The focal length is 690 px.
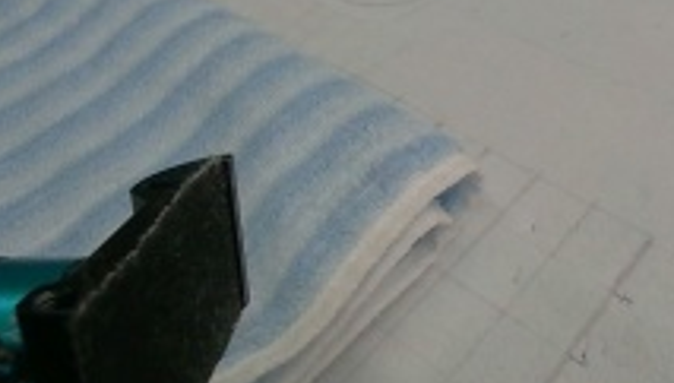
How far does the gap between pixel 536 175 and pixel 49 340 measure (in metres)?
0.168

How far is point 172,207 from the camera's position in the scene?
88mm

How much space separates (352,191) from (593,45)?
0.128 meters

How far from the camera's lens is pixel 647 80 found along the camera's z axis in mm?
236

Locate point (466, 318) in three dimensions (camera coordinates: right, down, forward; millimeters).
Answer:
(34, 33, 178)

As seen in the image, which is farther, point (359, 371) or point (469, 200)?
point (469, 200)

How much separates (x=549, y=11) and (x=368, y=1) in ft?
0.244

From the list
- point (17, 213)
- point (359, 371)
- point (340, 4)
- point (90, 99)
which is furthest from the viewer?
point (340, 4)

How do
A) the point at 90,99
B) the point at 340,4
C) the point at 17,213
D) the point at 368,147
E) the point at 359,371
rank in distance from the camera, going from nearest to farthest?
the point at 359,371, the point at 368,147, the point at 17,213, the point at 90,99, the point at 340,4

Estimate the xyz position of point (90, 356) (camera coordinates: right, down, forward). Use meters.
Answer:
(-0.023, 0.016, 0.070)

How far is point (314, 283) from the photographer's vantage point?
0.170 m

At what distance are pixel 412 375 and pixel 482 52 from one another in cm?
13.4

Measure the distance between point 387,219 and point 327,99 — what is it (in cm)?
4.7

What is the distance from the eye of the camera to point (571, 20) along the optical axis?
264 millimetres

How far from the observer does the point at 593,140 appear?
21.8cm

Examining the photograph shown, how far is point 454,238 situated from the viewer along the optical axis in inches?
7.70

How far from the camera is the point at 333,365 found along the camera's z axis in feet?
0.568

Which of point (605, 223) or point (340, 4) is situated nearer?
point (605, 223)

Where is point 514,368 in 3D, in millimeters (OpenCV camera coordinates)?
(44, 44, 167)

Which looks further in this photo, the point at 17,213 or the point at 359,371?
the point at 17,213

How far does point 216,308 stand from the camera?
0.099 m

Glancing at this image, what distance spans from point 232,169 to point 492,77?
0.159m

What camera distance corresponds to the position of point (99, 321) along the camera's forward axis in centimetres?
7.2
